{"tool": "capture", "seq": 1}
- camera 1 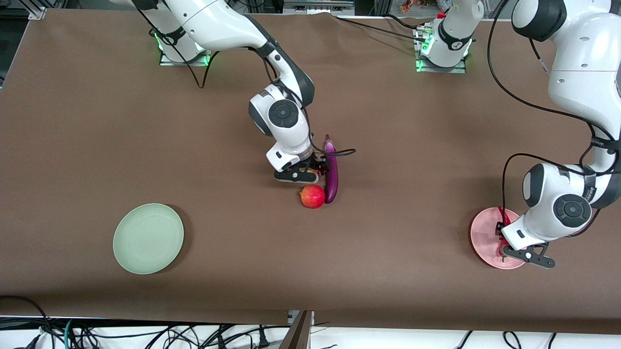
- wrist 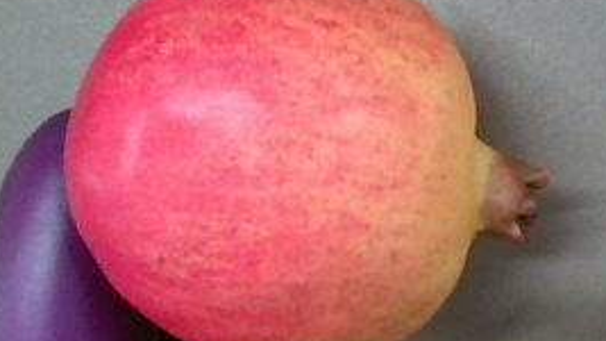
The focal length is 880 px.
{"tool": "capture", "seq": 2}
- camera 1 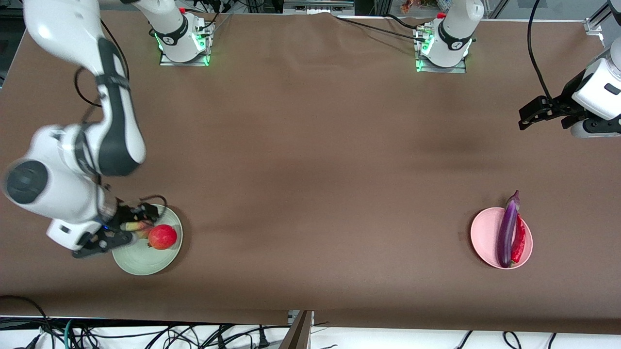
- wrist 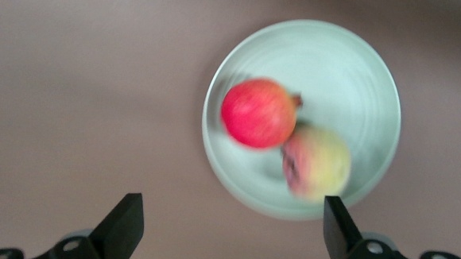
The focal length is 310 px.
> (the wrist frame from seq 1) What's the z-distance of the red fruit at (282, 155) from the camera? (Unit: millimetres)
138 mm
